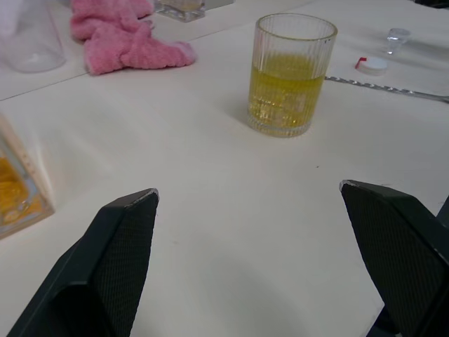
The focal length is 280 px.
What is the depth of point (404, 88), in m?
0.348
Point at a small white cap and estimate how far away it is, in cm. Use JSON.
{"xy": [374, 66], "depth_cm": 37.1}
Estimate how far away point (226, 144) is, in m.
0.261
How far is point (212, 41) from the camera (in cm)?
44.4
